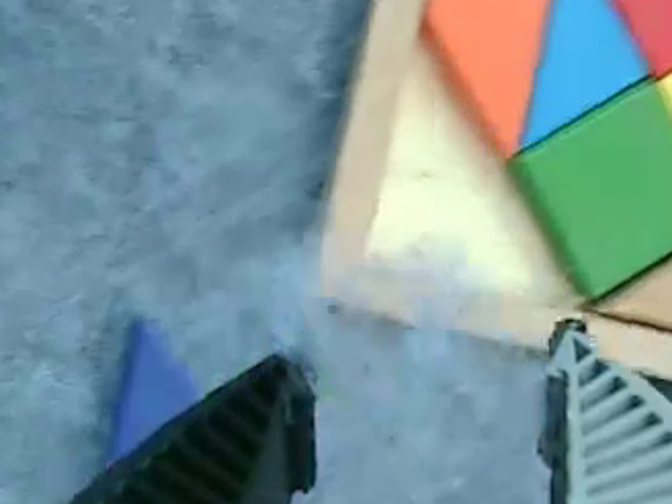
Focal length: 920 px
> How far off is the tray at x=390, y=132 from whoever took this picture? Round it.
Depth: 7 in.
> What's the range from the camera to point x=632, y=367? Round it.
That's 8 in.
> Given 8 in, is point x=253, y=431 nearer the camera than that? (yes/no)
yes
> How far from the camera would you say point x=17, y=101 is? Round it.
7 in, roughly.
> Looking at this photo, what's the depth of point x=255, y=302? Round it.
About 7 in from the camera.
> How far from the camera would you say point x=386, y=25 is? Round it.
Estimated at 7 in.
